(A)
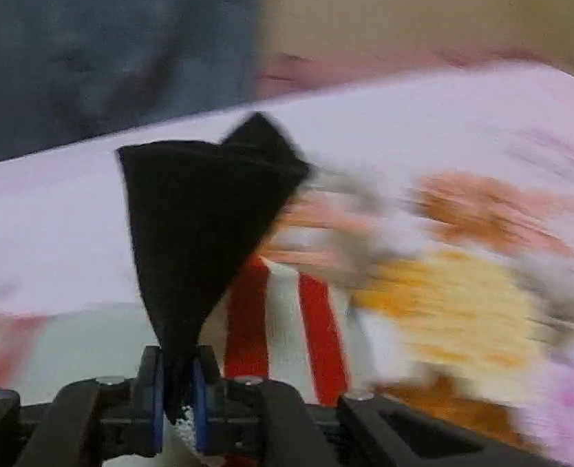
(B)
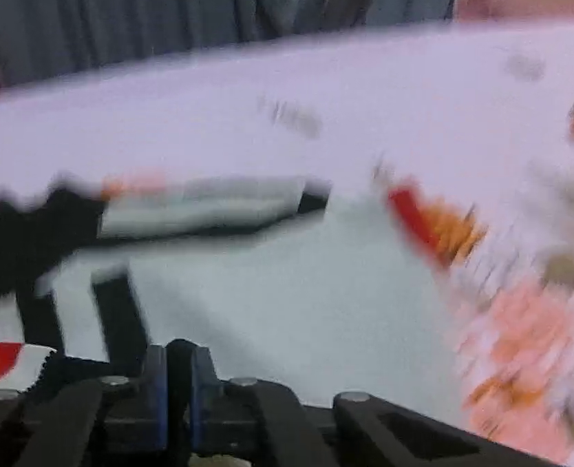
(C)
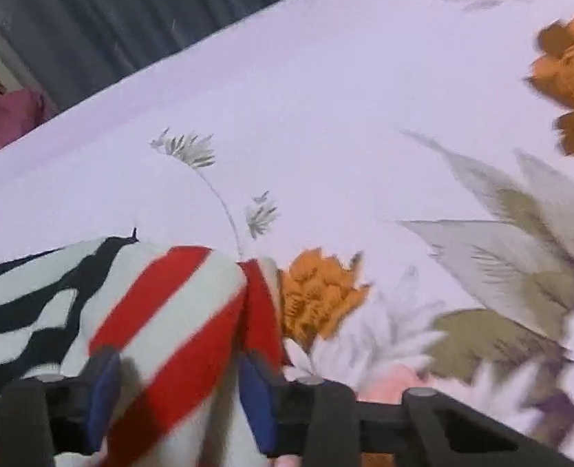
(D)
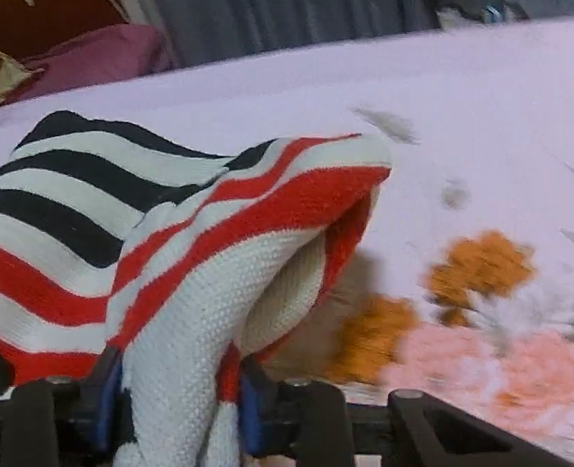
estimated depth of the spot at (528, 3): 1.168 m.
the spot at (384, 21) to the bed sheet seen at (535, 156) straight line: 1.234 m.
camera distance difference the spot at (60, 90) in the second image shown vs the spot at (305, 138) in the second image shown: 0.101 m.
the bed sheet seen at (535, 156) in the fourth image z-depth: 0.311 m.
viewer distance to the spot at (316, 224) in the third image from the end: 0.249 m.
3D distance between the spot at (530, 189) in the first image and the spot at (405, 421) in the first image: 0.373 m.
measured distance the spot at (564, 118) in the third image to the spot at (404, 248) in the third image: 0.103 m.
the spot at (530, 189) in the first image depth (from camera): 0.401 m.
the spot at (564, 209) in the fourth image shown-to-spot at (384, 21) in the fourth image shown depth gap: 1.126 m.
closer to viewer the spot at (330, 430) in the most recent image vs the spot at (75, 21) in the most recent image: The spot at (330, 430) in the most recent image.
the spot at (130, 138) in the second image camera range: 0.350 m.
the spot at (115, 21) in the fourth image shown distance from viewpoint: 1.550 m.
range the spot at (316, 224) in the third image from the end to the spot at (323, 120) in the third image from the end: 0.128 m.
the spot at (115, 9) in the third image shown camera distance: 1.296 m.
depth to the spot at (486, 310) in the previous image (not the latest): 0.179 m.
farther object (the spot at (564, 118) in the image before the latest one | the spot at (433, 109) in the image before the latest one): The spot at (433, 109) in the image before the latest one.
